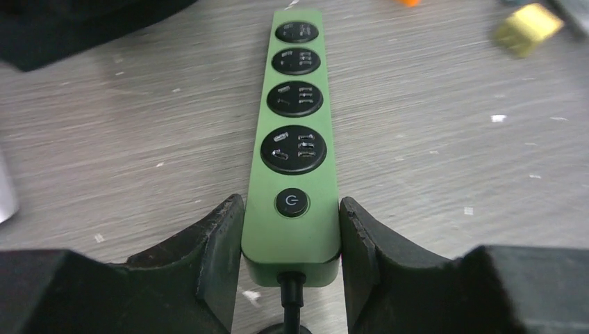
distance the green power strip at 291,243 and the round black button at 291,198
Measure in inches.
about 0.8 in

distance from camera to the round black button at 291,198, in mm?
about 141 mm

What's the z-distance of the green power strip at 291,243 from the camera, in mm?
about 133 mm

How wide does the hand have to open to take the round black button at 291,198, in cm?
about 1.5 cm

